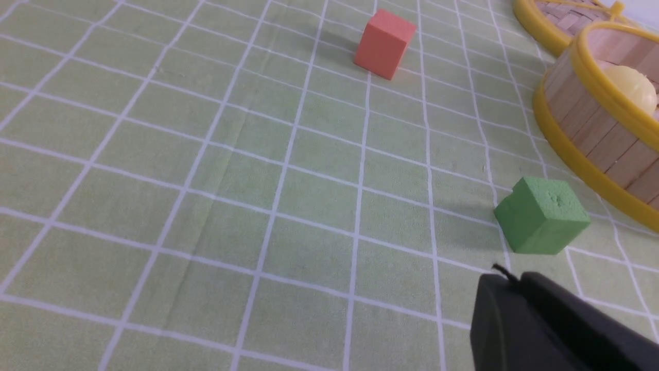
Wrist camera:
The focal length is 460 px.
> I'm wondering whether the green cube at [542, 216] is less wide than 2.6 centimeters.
No.
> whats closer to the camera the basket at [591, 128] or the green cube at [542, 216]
green cube
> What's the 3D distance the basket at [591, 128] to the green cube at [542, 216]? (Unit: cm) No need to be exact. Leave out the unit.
13
